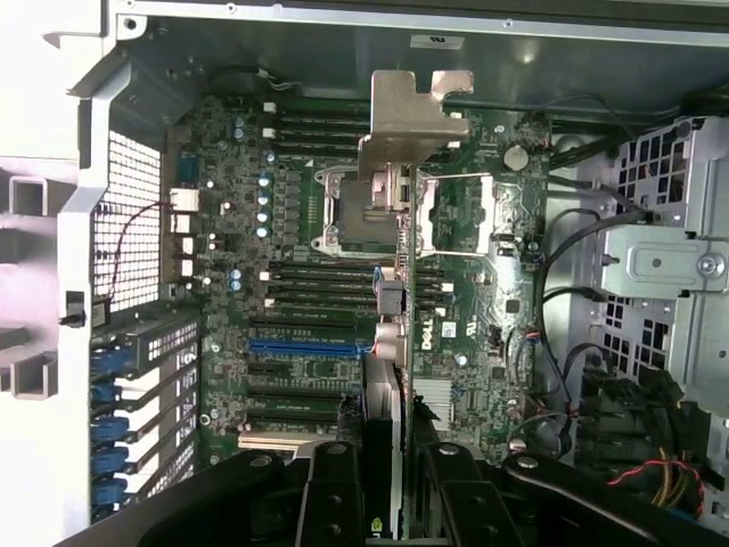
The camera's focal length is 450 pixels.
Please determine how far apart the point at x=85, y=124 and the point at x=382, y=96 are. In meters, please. 0.200 meters.
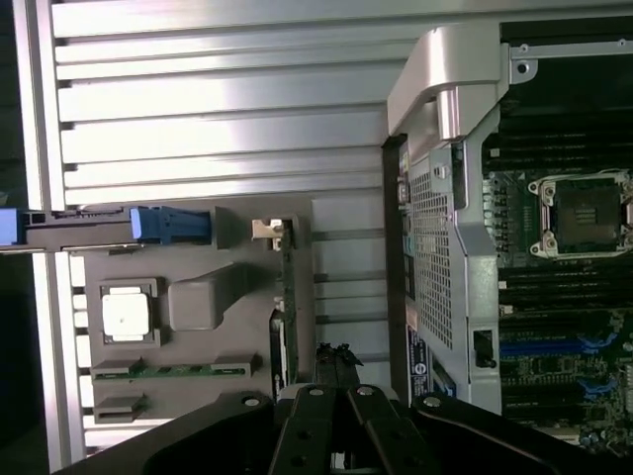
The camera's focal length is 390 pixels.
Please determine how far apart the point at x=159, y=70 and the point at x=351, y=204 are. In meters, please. 0.223 meters.
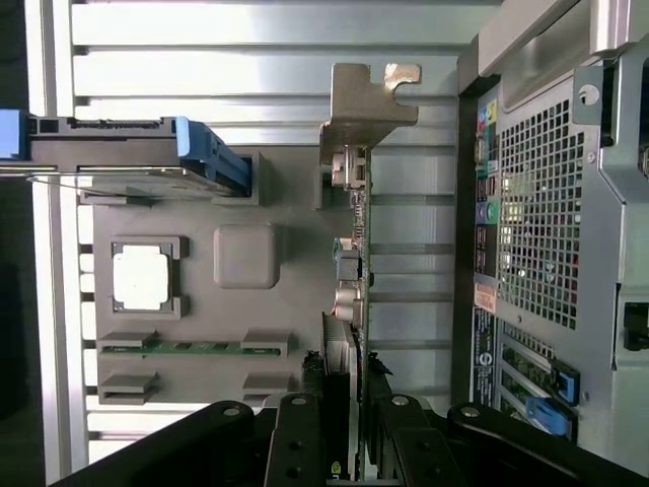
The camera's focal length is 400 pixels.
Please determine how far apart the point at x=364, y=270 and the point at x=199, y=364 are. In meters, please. 0.232 meters.
